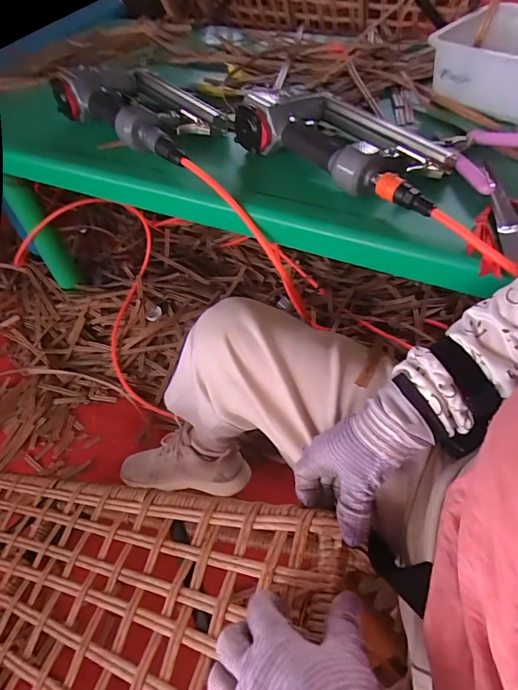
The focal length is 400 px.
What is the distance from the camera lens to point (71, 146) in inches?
23.07

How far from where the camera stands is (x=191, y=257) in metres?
1.12

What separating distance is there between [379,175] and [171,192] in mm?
251

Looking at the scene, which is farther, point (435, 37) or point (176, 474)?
point (176, 474)

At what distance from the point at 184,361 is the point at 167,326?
363 mm

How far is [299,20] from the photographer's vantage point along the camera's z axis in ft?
3.04

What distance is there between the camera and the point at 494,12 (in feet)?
1.73

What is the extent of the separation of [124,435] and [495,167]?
77.6 cm

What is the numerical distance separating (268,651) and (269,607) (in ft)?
0.12

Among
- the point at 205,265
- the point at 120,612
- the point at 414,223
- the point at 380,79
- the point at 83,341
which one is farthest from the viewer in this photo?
the point at 205,265

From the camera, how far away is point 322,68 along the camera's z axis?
675 mm

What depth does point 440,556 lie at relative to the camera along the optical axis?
254 millimetres

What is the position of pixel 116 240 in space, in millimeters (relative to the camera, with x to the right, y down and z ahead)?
(-431, -316, 1210)

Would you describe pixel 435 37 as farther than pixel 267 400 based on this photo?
Yes

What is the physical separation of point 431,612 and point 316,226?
1.195 feet

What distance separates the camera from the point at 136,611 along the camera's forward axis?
0.36m

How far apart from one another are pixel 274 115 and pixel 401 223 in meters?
0.20

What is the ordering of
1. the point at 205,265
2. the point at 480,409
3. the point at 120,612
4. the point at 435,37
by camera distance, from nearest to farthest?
the point at 480,409, the point at 120,612, the point at 435,37, the point at 205,265

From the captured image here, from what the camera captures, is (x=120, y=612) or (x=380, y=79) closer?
(x=120, y=612)

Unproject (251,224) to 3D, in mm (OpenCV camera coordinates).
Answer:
(-9, -141, 468)

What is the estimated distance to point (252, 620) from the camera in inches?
10.58

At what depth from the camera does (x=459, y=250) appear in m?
0.40

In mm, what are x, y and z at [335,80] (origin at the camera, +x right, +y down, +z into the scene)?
(123, -427, 647)
